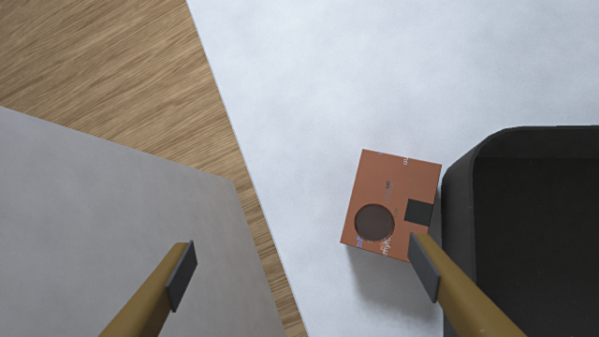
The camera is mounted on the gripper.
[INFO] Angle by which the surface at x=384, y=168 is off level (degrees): 0
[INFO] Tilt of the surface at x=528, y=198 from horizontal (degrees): 0
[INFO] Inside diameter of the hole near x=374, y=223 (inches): 1.0
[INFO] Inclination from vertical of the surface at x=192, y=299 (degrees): 0
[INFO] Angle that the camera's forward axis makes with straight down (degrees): 17
